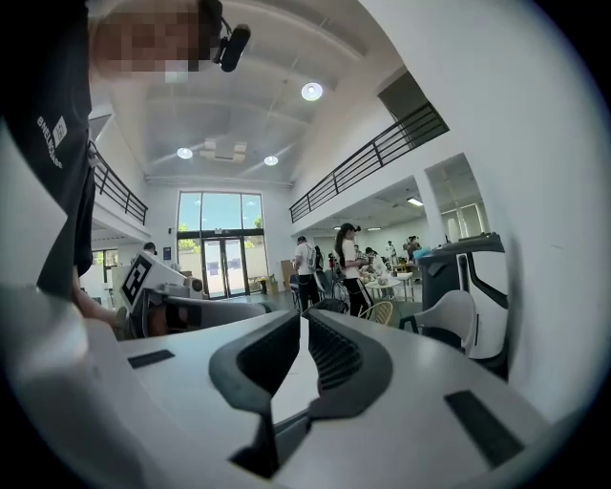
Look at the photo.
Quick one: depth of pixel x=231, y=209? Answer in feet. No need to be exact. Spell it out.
Eighteen feet
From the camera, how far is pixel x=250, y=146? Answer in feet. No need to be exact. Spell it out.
Fifteen feet
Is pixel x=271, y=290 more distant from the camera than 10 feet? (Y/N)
Y
